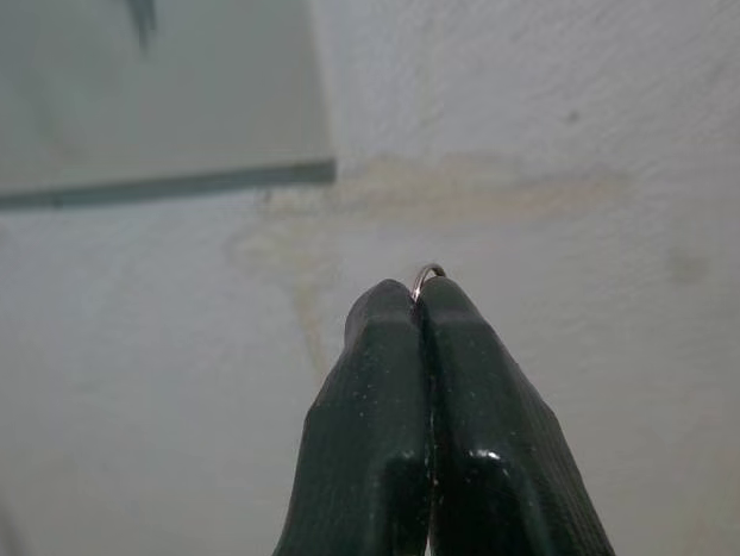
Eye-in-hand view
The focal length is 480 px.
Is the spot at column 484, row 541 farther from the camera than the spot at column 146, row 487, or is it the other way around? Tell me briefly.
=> The spot at column 146, row 487 is farther.
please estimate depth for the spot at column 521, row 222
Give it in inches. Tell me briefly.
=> The spot at column 521, row 222 sits about 8.7 inches away.
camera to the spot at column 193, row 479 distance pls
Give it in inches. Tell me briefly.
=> I'd say 13.7 inches.
